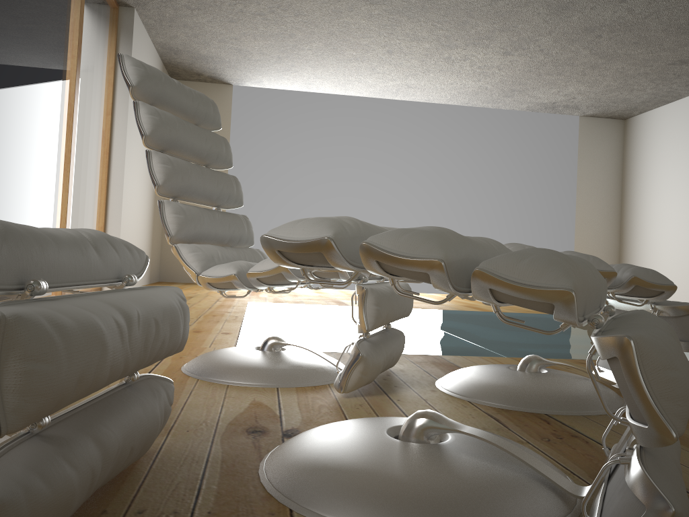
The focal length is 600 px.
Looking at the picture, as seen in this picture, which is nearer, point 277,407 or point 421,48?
point 277,407

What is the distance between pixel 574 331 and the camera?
3681 millimetres

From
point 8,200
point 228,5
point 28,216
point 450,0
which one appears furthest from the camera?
point 228,5

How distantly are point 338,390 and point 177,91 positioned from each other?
44.9 inches

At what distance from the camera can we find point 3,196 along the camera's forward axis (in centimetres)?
311

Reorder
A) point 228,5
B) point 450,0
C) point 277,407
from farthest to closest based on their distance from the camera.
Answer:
point 228,5
point 450,0
point 277,407

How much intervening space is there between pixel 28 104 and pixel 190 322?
157 cm

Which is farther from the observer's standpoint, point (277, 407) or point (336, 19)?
point (336, 19)

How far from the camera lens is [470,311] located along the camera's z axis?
4.92m

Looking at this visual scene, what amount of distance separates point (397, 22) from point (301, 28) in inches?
35.2

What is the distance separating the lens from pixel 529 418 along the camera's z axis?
1472 millimetres

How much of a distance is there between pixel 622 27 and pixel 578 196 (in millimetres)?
3232

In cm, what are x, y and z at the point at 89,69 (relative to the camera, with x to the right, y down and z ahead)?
(-190, -127, 445)

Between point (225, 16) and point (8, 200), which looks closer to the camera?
point (8, 200)

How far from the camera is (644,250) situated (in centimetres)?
748

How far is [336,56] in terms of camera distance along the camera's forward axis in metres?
6.13

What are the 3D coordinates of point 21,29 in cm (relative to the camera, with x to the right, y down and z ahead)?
(-174, -113, 321)

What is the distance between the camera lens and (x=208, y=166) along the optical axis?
222 cm

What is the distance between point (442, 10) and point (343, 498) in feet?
15.4

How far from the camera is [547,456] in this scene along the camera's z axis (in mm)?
1179

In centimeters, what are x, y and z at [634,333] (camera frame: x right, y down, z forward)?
(32, 10, 67)

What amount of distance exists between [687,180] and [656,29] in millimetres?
2422

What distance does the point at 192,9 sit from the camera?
5.13 m
